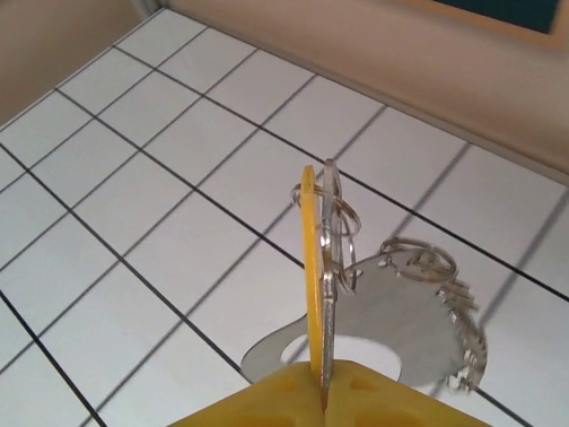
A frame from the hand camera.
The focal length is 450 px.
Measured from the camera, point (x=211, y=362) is 365 mm away.
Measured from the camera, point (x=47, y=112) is 600 mm away.
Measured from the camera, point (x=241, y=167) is 474 mm away.
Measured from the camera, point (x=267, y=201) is 442 mm away.
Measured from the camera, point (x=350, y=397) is 73 mm away.
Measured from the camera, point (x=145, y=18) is 720 mm away.
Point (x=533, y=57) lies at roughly 348 mm from the camera.
